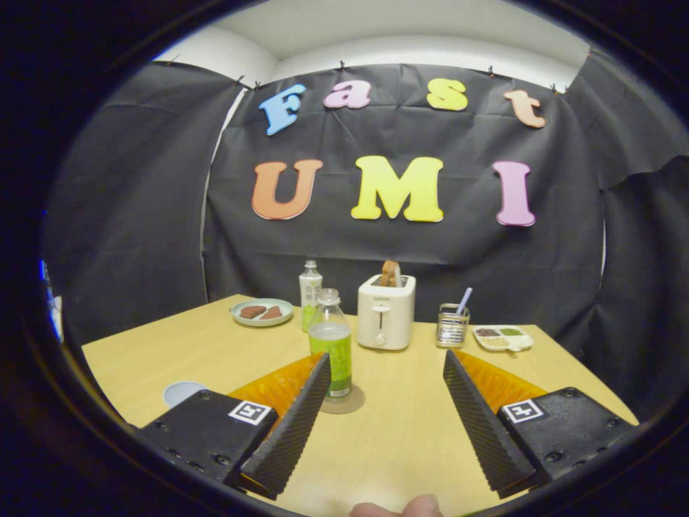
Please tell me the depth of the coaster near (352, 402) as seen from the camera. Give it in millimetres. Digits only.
310
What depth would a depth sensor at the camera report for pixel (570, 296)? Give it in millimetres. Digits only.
529
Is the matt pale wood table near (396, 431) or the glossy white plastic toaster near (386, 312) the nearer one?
matt pale wood table
